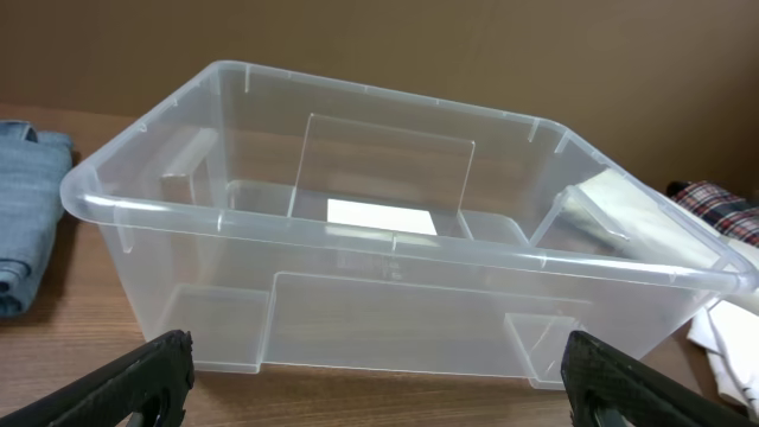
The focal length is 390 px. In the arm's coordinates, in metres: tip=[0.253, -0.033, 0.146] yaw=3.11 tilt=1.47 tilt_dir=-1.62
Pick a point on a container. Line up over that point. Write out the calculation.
Container: pixel (391, 273)
Going straight down, the gripper lands: below the image
Gap right in the image ≈ 0.017 m
Gap up in the image ≈ 0.094 m
Image right, in the arm's axes = (cos(yaw), sin(yaw)) = (cos(3.11), sin(3.11)) = (-1.000, 0.032)
Image up, in the arm's axes = (-sin(yaw), cos(yaw)) = (-0.032, -1.000)
Move = gap right * image right + gap up * image up = 0.017 * (-1.000, 0.032) + 0.094 * (-0.032, -1.000) = (-0.020, -0.093) m
Target = tip + move = (0.253, -0.033) + (-0.020, -0.093) = (0.233, -0.126) m
Length of the move = sqrt((-0.020)^2 + (-0.093)^2) = 0.095 m
Lined up already (within 0.02 m)? 0.095 >= 0.02, so no
